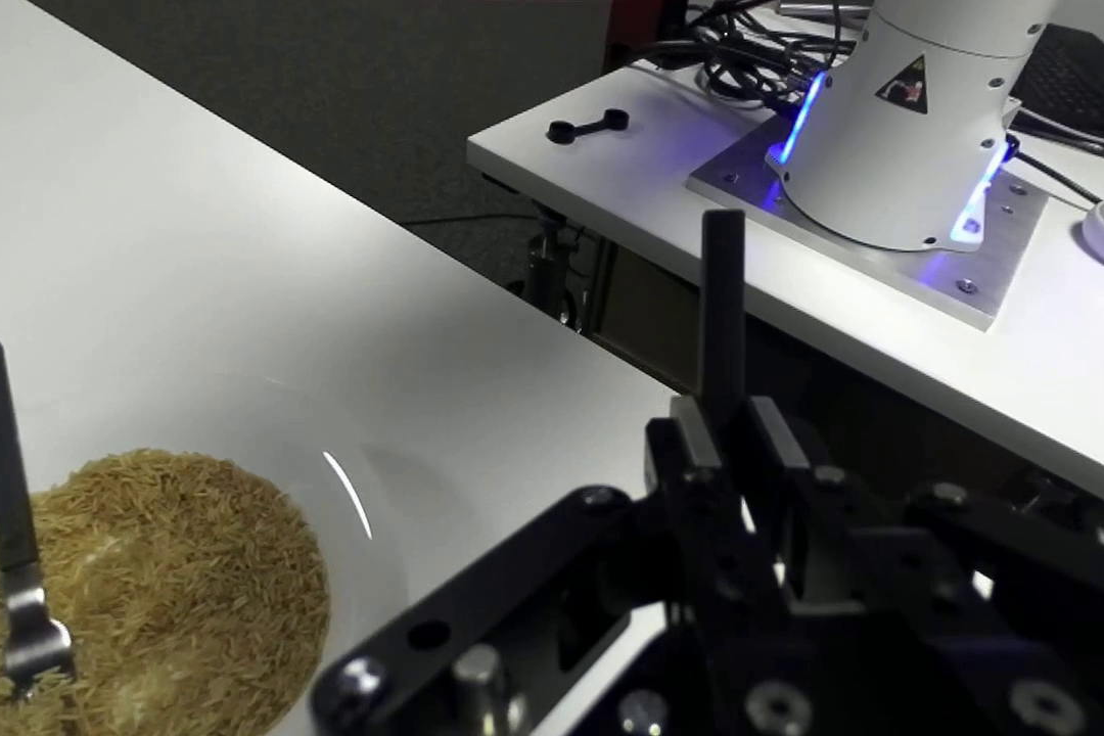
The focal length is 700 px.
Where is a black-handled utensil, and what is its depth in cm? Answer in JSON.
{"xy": [722, 297], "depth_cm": 16.7}
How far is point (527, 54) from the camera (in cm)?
274.2
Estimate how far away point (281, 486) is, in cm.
33.6
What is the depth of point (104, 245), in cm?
46.4
